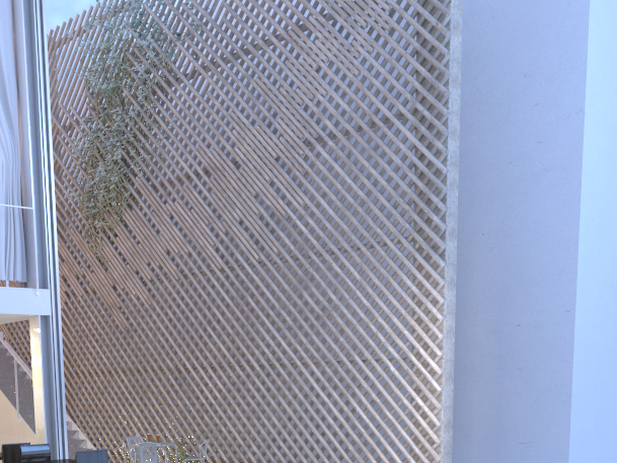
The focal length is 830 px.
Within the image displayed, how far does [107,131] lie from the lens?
319 inches

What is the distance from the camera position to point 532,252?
6311mm

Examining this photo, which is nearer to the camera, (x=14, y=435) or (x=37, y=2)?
(x=37, y=2)

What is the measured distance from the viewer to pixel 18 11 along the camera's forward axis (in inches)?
227

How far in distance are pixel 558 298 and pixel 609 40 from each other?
168 cm

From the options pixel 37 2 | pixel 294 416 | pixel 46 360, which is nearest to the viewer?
pixel 46 360

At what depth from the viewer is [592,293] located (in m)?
6.14

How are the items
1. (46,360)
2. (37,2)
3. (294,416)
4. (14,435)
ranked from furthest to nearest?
(14,435) → (294,416) → (37,2) → (46,360)

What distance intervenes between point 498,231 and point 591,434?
1.61 m

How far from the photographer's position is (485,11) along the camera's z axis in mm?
6927

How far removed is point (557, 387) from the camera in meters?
5.98

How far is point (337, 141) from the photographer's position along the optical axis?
637 centimetres

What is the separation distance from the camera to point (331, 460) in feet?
24.5

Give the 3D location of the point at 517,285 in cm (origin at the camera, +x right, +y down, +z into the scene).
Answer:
(149, 40, 636)

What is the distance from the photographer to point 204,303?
711 centimetres

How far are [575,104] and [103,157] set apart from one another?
159 inches

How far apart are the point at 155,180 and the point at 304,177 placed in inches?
66.5

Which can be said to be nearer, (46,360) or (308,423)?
(46,360)

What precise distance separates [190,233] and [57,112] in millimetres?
2419

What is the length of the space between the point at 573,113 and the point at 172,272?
127 inches

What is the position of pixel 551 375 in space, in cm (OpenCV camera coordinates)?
(171, 99, 603)

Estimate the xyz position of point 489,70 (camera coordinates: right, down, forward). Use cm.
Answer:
(127, -105, 682)

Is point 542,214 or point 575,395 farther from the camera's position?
point 542,214
